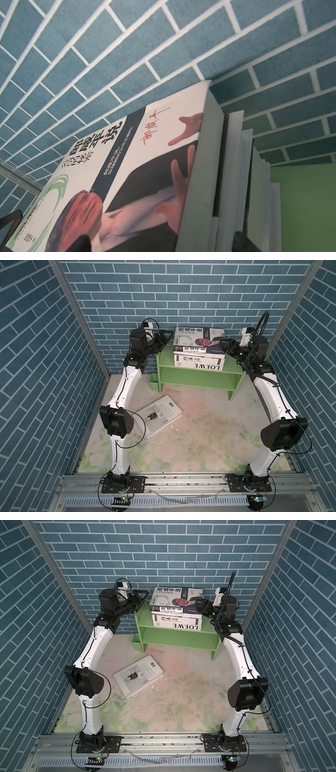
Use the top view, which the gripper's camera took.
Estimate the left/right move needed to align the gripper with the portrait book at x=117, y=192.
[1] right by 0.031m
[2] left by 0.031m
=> 2
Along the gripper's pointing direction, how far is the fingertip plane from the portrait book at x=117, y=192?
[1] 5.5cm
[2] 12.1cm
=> 1
